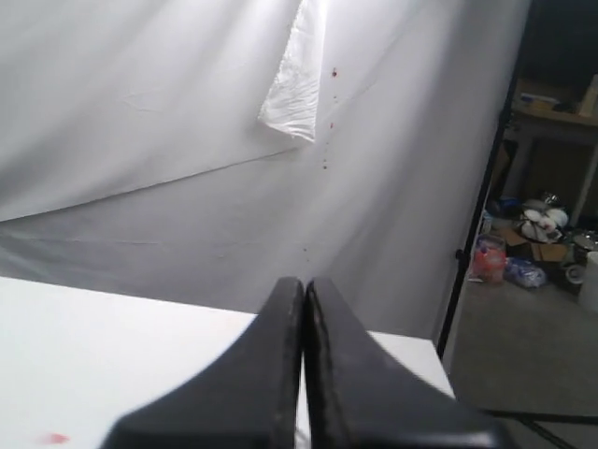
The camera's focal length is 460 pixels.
1. Pick the nearer of the spot at (34,233) and the spot at (589,247).
spot at (34,233)
2. Looking at this photo, what's the depth of the spot at (594,371)? Give it in metres. Leave out the unit.
2.20
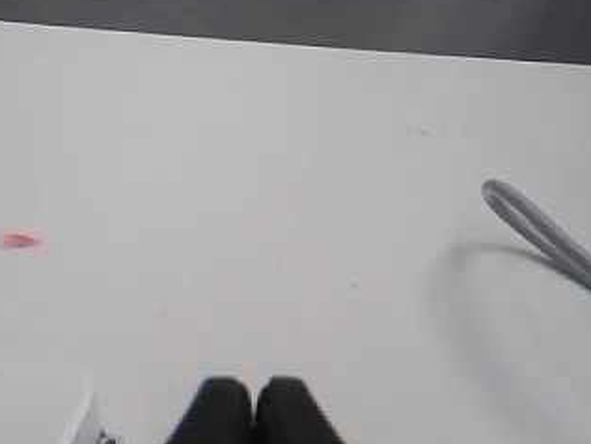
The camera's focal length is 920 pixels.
3. Pick the nearer of the spot at (267,394) and the spot at (532,392).
spot at (267,394)
4. Looking at this photo, what's the depth of the spot at (36,282)? Give it in metres. Leave out the unit.
0.44
